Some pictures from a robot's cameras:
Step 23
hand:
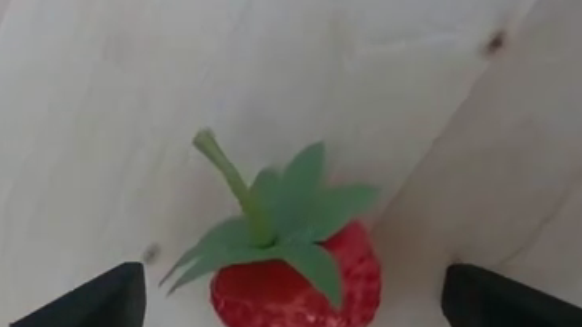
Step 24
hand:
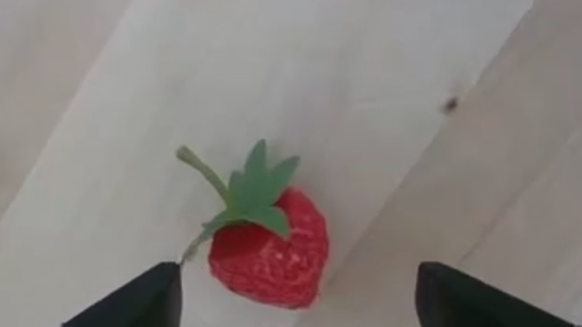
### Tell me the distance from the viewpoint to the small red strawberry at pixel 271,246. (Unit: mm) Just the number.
130

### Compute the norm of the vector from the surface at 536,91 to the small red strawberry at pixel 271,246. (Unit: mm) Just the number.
82

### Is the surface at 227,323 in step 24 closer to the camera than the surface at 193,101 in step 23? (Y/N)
N

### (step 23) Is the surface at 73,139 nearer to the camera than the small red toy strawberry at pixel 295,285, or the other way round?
small red toy strawberry at pixel 295,285

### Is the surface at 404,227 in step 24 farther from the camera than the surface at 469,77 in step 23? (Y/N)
Y

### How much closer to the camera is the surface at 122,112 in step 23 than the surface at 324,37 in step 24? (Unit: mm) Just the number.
37

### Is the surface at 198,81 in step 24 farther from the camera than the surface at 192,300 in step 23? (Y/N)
Y

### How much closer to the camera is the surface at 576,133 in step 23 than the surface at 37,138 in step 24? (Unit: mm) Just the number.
54

